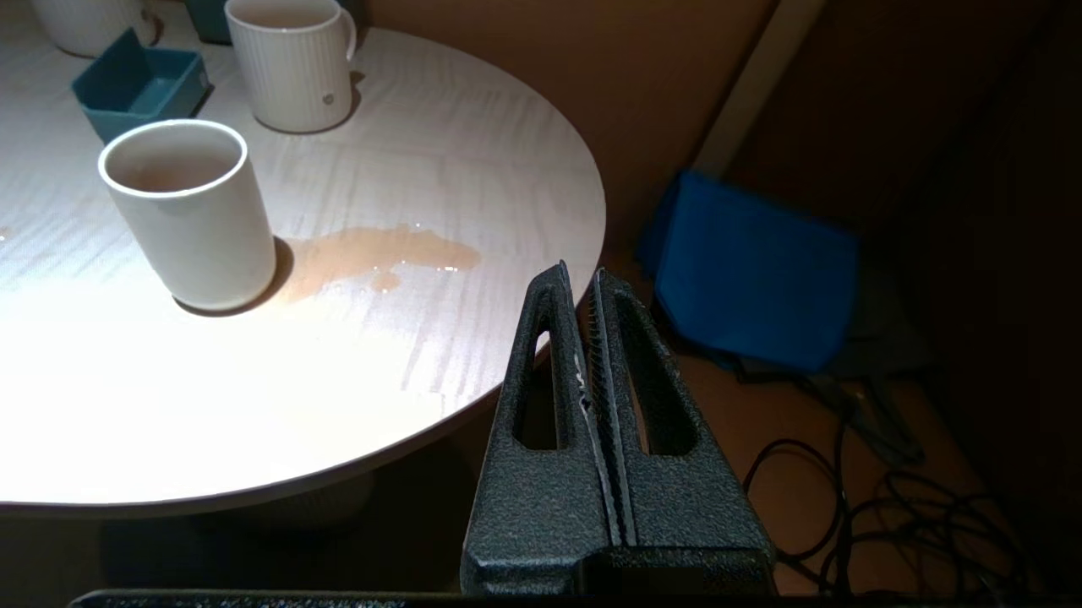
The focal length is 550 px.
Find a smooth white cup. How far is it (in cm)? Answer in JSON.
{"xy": [191, 212], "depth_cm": 29.2}
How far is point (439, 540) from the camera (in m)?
0.762
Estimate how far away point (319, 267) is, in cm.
39.9
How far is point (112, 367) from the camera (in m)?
0.323
